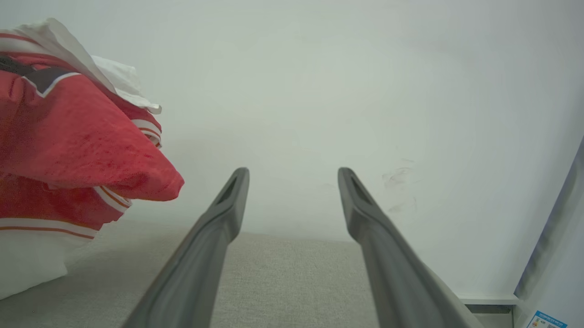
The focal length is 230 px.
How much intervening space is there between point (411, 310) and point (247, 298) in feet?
0.996

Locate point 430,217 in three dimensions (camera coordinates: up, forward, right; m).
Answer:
(-0.164, 0.650, 0.408)

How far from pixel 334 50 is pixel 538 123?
0.612 metres

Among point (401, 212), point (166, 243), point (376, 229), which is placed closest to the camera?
point (376, 229)

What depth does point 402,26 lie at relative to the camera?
0.525m

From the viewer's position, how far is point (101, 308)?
253 mm

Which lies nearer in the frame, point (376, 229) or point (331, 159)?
point (376, 229)

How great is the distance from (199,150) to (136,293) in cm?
37.4

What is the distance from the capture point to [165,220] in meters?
0.633

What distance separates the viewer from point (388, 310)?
0.192ft

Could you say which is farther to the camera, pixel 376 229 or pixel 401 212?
pixel 401 212

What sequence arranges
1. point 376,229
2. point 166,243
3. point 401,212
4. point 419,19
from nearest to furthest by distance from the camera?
point 376,229 < point 166,243 < point 419,19 < point 401,212

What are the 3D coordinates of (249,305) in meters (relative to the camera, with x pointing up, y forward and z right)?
(-0.190, 0.289, -0.056)

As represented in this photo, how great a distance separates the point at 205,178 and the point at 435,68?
2.179ft

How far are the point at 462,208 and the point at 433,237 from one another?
4.74 inches

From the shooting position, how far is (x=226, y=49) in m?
0.535

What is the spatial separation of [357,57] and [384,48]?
6.9cm

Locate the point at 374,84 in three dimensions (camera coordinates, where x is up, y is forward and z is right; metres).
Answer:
(0.196, 0.558, 0.208)

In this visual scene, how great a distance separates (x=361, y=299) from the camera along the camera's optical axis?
0.329 m

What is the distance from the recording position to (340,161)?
1.983 feet

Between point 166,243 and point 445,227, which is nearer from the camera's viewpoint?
point 166,243

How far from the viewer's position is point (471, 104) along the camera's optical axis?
57.2cm

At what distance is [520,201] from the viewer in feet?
2.116
